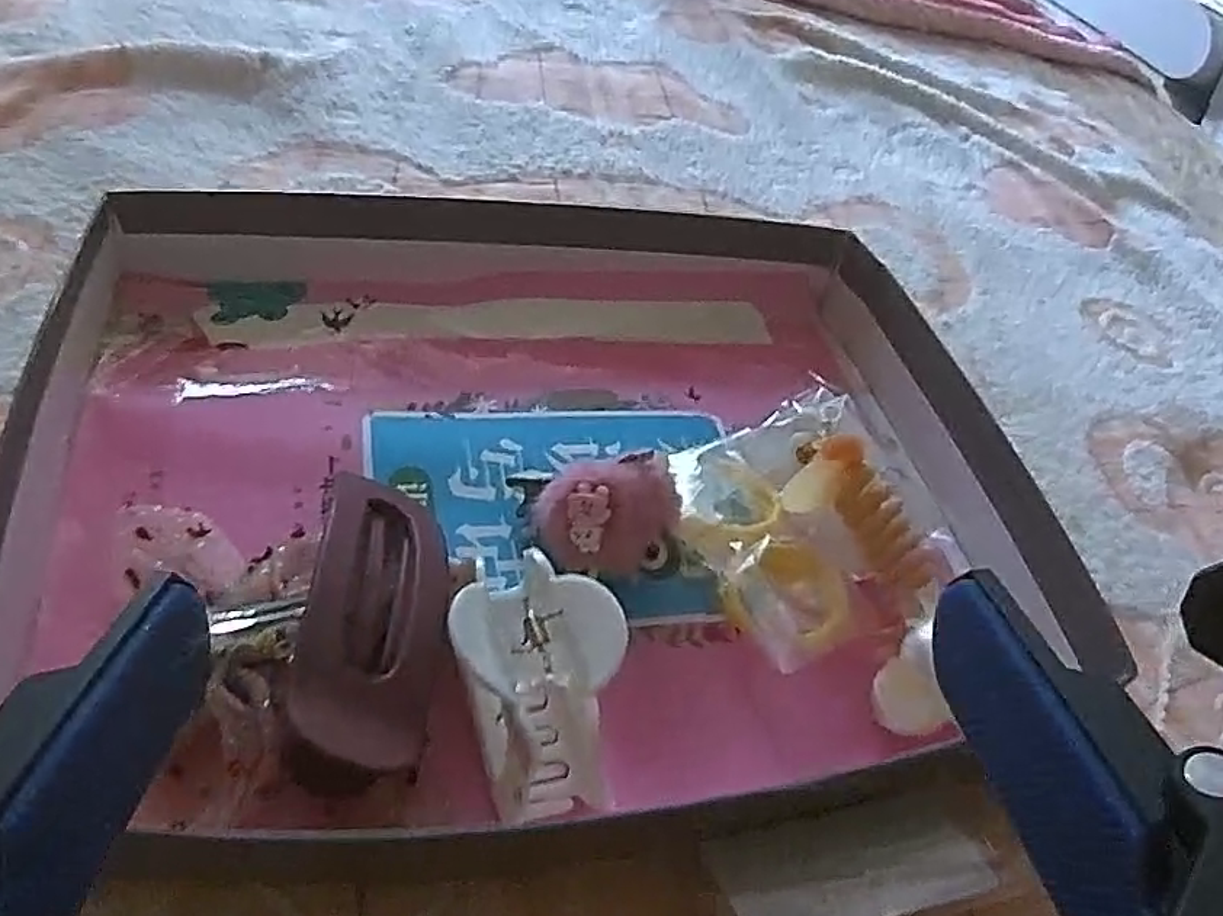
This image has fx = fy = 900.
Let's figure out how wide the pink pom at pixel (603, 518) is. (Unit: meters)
0.039 meters
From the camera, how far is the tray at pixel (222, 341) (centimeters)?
29.4 centimeters
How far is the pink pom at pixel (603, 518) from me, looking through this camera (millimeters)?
229 millimeters
